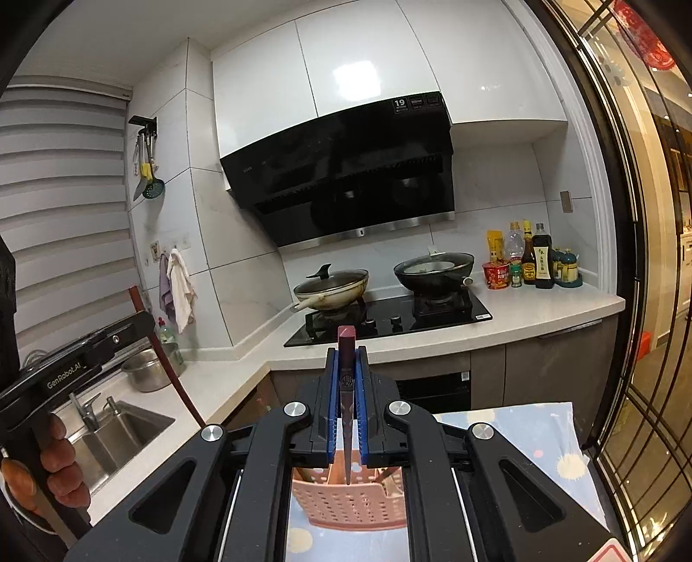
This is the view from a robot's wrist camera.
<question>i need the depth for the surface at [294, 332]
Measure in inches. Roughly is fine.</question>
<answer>Roughly 44in from the viewpoint.</answer>
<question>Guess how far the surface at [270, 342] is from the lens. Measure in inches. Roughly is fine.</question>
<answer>Depth: 42in.</answer>
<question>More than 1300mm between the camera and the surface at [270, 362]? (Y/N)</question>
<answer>N.</answer>
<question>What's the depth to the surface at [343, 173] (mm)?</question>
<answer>It's 933mm away.</answer>
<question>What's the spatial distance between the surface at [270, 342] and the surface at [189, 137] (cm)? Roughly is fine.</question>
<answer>roughly 91cm</answer>
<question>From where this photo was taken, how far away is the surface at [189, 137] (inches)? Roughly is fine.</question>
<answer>About 31in.</answer>
